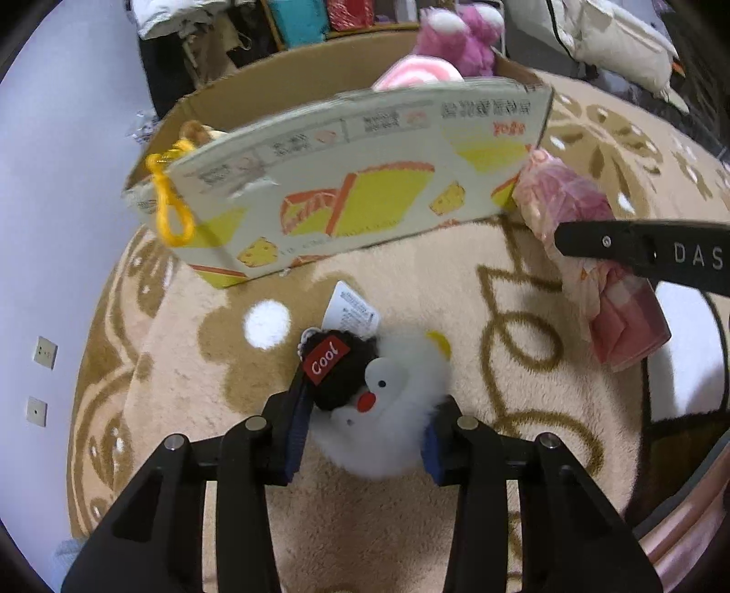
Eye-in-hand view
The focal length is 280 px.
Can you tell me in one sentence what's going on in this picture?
A black two-fingered gripper is closing around a small fluffy plush toy on a beige and brown patterned fabric surface, with an open cardboard box of other items behind it.
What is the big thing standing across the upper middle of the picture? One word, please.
Box
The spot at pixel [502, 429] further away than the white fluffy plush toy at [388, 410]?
yes
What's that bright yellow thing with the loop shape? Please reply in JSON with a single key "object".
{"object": "plastic clip"}
